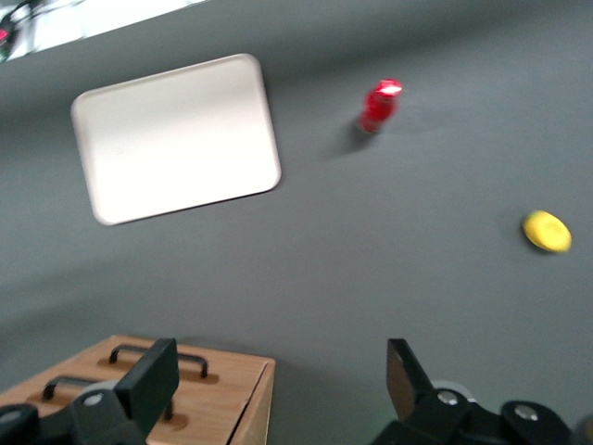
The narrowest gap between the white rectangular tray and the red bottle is 16.2 cm.
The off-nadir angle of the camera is 4 degrees.
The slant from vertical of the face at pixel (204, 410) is 2 degrees.
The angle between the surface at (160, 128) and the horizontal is 0 degrees.
